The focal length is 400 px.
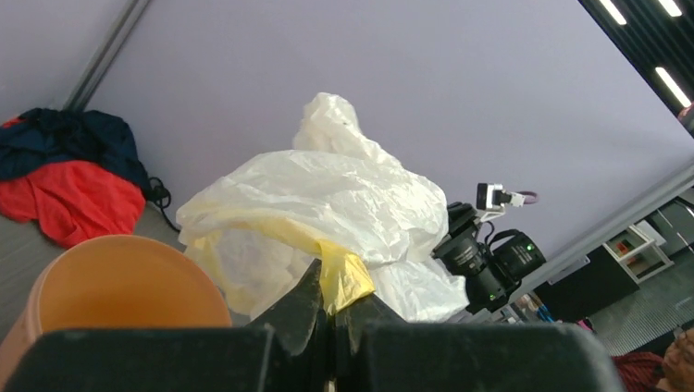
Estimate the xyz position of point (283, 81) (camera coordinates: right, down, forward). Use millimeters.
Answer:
(-134, -240, 847)

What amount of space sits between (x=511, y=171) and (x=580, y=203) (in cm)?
16.3

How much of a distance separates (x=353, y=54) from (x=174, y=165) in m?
0.494

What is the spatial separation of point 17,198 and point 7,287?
172 millimetres

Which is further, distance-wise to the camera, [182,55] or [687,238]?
[687,238]

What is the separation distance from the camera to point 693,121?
826 mm

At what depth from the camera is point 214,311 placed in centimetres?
56.6

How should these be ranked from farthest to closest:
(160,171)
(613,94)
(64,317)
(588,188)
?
(160,171)
(588,188)
(613,94)
(64,317)

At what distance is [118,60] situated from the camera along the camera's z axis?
0.875 metres

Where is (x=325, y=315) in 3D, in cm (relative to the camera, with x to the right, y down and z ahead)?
(-0.5, 2.6, 8.5)

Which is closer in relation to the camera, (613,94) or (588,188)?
(613,94)

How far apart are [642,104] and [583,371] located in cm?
93.9

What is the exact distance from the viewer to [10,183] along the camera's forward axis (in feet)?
2.249

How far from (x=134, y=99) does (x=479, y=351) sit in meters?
1.029

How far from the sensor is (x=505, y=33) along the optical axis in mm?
762

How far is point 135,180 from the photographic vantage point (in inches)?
34.24

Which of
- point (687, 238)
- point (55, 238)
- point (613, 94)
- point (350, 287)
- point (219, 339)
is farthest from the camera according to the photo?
point (687, 238)

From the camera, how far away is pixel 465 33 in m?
0.771

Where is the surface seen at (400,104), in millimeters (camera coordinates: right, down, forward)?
(109, -187, 831)

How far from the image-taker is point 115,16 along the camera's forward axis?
0.804m

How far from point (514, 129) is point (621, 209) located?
277 millimetres

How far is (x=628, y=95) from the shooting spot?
2.526 feet
